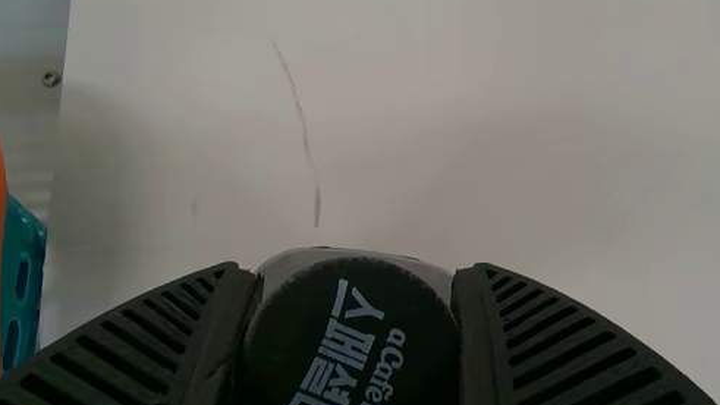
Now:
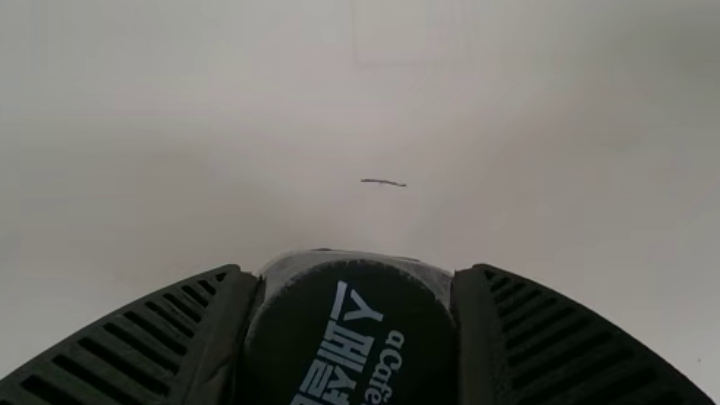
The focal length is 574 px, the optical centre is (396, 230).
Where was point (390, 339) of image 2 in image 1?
moved
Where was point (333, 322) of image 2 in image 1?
moved
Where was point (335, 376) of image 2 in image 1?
moved
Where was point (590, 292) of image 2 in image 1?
out of view
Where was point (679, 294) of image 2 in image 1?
out of view
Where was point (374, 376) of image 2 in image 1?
moved
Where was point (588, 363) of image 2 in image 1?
on the gripper
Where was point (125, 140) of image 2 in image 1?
out of view
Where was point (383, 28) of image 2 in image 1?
out of view
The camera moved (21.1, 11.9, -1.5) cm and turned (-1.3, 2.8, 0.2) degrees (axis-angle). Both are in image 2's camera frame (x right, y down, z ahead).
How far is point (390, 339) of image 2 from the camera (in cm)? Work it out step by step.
Match in image 1: it moved, so can't triangulate
Estimated depth ≈ 9.9 cm
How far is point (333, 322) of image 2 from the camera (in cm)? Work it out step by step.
Match in image 1: it moved, so can't triangulate
Estimated depth ≈ 10.0 cm
